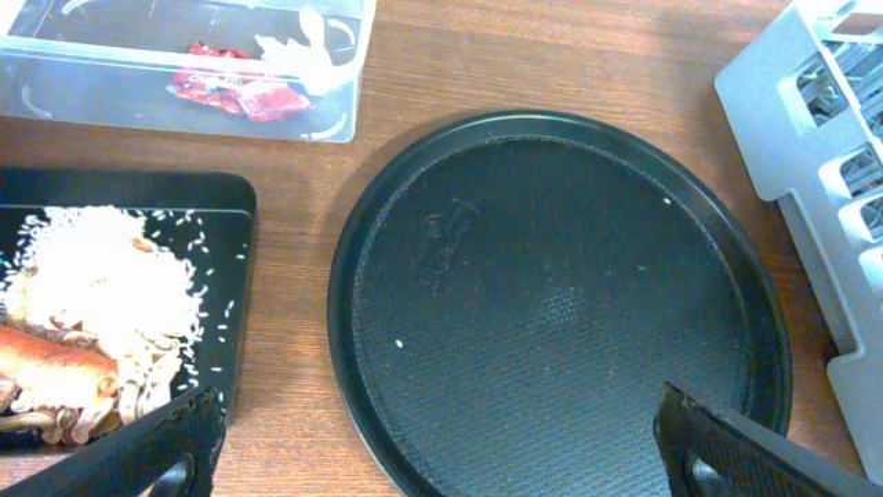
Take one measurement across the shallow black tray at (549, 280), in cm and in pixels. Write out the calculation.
Actual span ≈ 36.8 cm
Edges: (329, 303), (777, 303)
Apparent span = 777 − 329 = 448 px
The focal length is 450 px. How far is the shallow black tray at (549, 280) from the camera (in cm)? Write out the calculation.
Depth = focal length × actual span / apparent span = 450 × 36.8 / 448 = 37.0 cm
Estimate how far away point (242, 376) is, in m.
0.311
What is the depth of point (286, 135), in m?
0.381
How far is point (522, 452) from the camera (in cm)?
31.3
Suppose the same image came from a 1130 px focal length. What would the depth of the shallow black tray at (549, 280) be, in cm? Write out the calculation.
Depth = focal length × actual span / apparent span = 1130 × 36.8 / 448 = 92.8 cm
